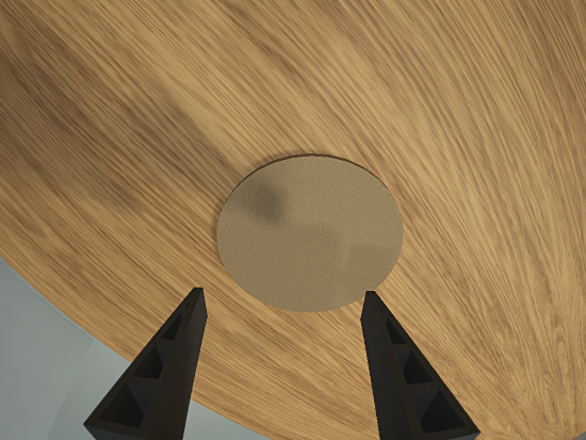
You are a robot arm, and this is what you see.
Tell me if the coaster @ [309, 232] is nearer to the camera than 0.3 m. yes
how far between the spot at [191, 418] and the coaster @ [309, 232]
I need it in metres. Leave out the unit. 1.956
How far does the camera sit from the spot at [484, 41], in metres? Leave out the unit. 0.129
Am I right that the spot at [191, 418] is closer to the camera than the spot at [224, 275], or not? no
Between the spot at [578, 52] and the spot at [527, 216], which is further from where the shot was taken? spot at [527, 216]
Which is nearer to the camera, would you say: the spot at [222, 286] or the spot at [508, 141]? spot at [508, 141]
